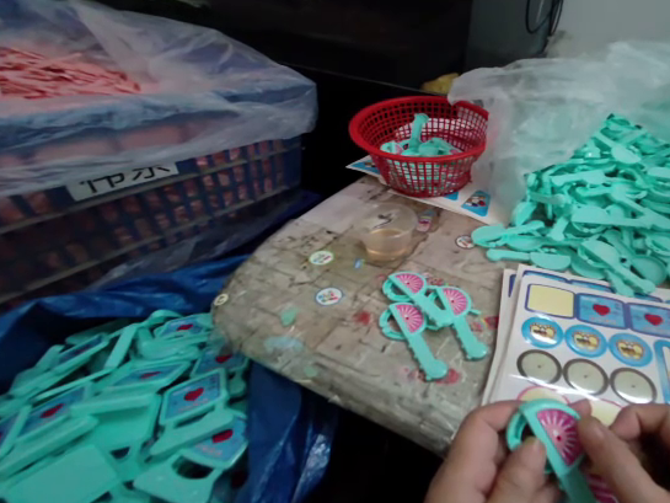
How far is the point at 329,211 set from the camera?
535mm

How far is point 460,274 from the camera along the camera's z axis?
0.425 meters

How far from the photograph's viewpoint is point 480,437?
0.709 ft

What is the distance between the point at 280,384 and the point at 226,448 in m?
0.079

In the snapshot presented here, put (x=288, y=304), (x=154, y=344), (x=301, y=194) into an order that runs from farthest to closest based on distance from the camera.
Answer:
(x=301, y=194) → (x=154, y=344) → (x=288, y=304)

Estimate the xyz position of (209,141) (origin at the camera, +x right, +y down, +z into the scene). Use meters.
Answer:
(-0.155, -0.191, 0.550)

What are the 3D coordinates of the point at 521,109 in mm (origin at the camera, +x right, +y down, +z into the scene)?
(203, -211, 373)

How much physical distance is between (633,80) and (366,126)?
33.9 cm

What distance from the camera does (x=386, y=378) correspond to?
0.356 metres

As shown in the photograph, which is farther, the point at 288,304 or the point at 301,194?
the point at 301,194

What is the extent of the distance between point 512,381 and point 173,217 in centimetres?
63.9

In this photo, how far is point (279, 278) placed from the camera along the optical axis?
0.463m

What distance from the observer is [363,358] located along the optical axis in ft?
1.223

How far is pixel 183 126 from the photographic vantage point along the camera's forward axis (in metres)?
0.606

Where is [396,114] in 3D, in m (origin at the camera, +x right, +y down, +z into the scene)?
(0.079, -0.253, 0.509)

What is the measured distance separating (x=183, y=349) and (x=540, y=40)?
3.713ft

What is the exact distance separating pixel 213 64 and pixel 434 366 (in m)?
0.712

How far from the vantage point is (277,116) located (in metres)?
0.608

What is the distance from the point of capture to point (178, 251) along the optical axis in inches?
29.33

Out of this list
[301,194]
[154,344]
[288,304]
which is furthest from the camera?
[301,194]

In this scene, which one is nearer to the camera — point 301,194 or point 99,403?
point 99,403

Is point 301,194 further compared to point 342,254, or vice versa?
point 301,194

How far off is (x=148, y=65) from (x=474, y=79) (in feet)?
1.923
